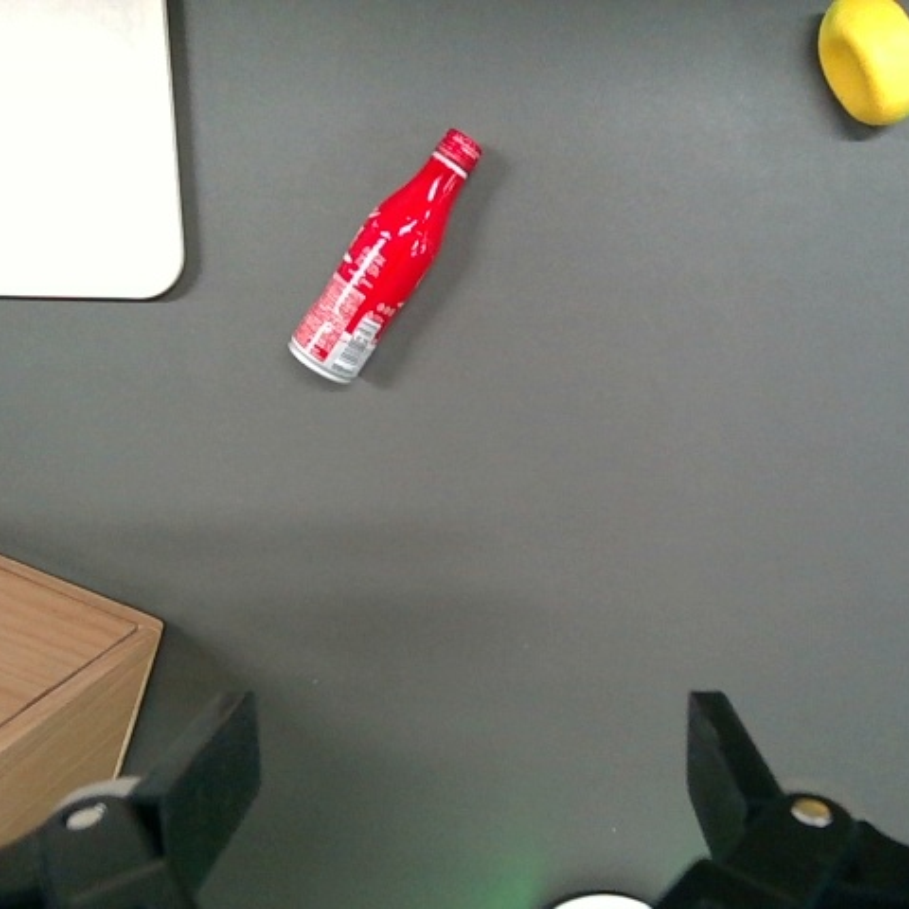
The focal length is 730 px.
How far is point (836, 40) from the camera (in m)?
0.460
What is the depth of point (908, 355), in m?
0.523
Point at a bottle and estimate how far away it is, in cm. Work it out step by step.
Pixel: (394, 247)
Edges: (313, 370), (468, 137)
Size in pixels = sqrt((468 - 313)^2 + (370 - 137)^2) = 280 px
Real size ≈ 18.6 cm
Distance from the camera = focal length * real size / size in pixels = 730 * 18.6 / 280 = 48.5 cm
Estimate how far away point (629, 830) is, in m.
0.617
